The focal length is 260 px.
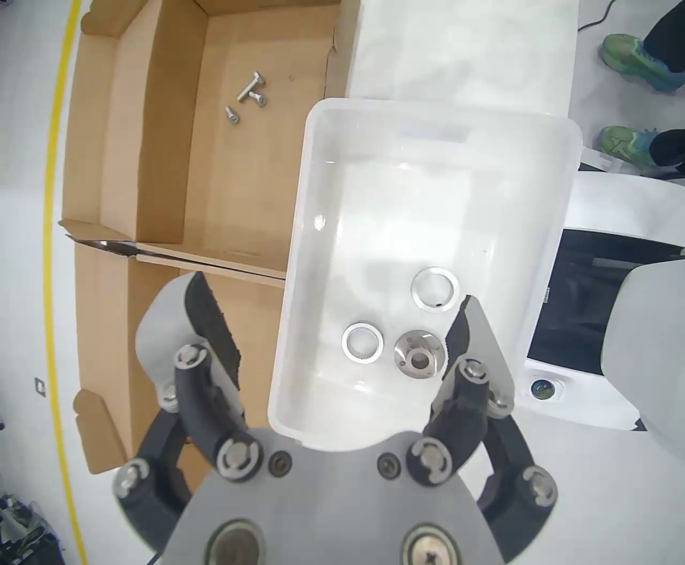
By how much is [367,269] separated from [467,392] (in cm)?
23.1

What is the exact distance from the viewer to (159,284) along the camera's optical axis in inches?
13.63

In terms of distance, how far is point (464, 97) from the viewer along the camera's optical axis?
258 mm

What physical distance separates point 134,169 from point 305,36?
256 millimetres

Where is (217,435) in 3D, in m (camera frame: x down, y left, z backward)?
(0.037, 0.029, -0.063)

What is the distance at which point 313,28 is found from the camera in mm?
280

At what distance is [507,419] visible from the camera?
7.8cm

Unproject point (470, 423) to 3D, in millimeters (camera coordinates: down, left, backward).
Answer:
(38, -37, -68)

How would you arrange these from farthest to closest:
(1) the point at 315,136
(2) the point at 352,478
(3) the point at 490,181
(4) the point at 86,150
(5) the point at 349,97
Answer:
(4) the point at 86,150
(5) the point at 349,97
(3) the point at 490,181
(1) the point at 315,136
(2) the point at 352,478

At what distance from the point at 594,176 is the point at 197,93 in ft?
2.514

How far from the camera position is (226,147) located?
0.325 m

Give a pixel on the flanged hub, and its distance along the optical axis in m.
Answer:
[420, 360], 0.284 m

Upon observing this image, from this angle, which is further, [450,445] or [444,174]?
[444,174]

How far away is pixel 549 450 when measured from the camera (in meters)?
0.885

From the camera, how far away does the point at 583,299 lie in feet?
1.922

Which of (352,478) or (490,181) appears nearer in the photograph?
(352,478)

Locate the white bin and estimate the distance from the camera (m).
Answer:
(439, 109), 0.181 m

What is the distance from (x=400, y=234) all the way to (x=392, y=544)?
0.272m

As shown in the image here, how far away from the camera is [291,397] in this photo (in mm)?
270
